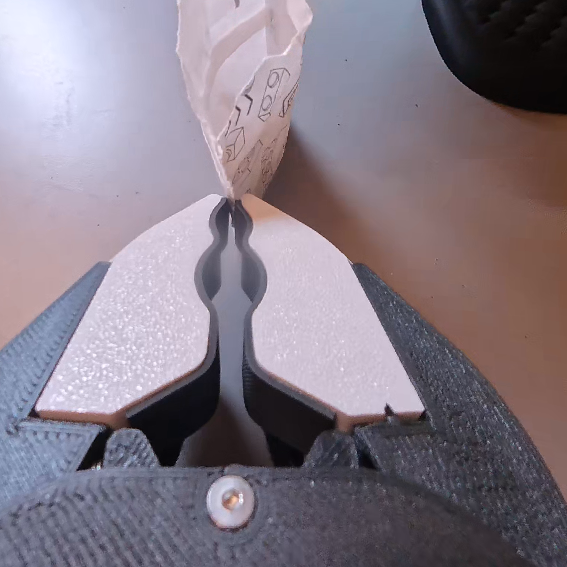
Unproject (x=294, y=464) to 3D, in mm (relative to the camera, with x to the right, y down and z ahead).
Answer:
(2, 60, 147)

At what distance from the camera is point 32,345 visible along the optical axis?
72mm

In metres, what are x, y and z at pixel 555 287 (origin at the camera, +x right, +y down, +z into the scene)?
(0.116, -0.001, 0.193)

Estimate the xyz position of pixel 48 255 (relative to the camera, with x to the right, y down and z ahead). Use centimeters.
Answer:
(-9.6, -1.1, 15.1)

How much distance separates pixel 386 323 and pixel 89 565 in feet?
0.201

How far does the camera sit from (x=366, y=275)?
0.318ft

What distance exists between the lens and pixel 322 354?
0.078 m

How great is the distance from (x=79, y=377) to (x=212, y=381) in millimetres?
23

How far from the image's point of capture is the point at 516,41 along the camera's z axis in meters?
0.221

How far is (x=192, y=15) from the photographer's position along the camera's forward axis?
10.5cm

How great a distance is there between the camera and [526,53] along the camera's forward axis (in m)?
0.219

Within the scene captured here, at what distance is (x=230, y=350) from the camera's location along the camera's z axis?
0.155 metres

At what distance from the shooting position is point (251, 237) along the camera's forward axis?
0.343 feet

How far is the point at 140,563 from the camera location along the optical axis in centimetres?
4.8
